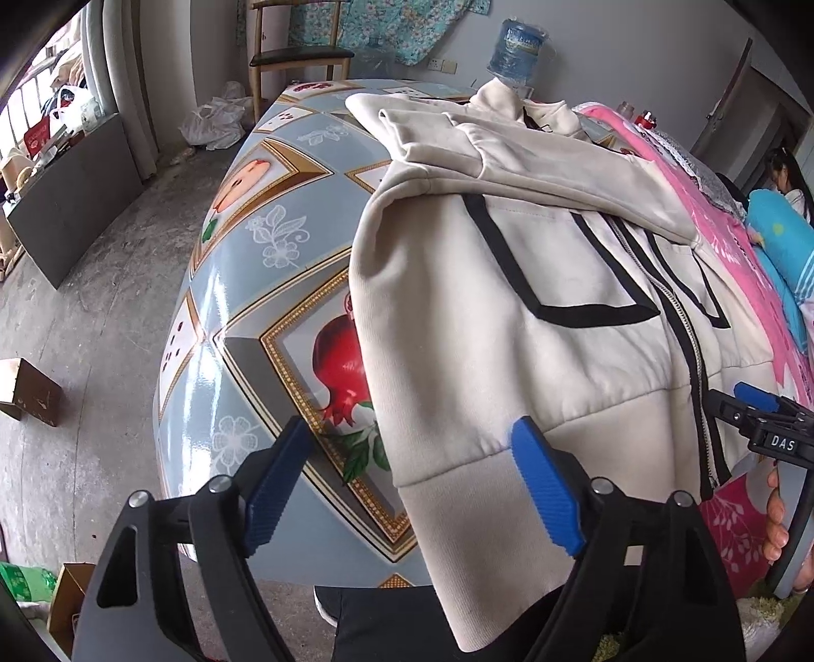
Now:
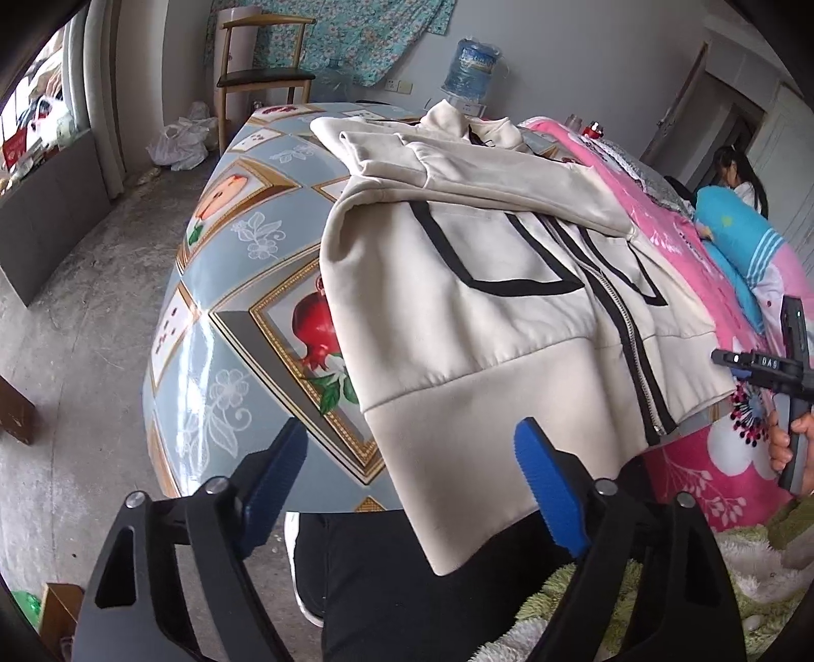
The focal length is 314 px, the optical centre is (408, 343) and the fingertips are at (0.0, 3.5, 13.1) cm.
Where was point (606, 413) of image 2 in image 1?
[672, 474]
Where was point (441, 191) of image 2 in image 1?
[499, 182]
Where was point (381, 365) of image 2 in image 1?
[422, 428]
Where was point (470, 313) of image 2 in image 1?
[536, 355]
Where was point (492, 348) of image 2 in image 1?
[559, 402]
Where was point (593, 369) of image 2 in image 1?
[667, 429]
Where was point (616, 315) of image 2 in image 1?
[687, 347]
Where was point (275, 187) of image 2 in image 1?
[302, 174]
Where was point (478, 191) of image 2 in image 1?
[539, 184]
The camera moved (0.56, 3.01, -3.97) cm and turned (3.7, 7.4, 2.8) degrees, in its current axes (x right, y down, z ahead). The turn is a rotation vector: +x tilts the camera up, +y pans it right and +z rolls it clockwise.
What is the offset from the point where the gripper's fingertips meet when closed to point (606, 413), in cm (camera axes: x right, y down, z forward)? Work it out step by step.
Same point in image 1: (672, 474)
Lens distortion: too large to triangulate
Depth ≈ 16.7 cm
Right of the camera ≈ 12.6 cm
Down from the camera ≈ 4.4 cm
Offset = (right, down, depth) - fingertips = (12.6, 4.4, 16.7) - (0.0, 3.5, 13.1) = (12.6, 0.9, 3.6) cm
Between the fingers? no
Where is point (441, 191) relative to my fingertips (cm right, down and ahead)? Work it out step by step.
Same point in image 1: (499, 182)
Lens distortion: too large to triangulate
Depth ≈ 28.0 cm
Right of the camera ≈ 3.3 cm
Down from the camera ≈ -14.9 cm
Offset = (right, down, depth) - fingertips = (3.3, -14.9, 28.0) - (0.0, 3.5, 13.1) = (3.3, -18.4, 14.9) cm
Between the fingers? no
